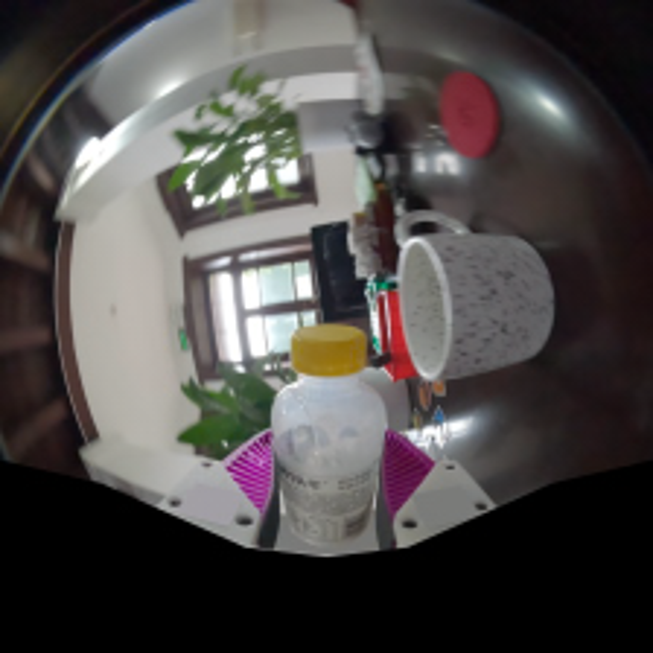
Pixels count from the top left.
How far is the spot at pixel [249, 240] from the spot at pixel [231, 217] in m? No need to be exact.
0.7
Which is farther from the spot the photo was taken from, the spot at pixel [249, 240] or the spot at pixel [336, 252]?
spot at pixel [249, 240]
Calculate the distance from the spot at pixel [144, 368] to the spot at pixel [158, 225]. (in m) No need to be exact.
2.9
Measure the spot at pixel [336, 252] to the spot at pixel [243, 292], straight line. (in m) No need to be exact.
4.7
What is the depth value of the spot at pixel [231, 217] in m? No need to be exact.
4.8
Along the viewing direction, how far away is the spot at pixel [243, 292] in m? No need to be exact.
5.6
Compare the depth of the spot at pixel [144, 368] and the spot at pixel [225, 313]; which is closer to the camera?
spot at pixel [144, 368]
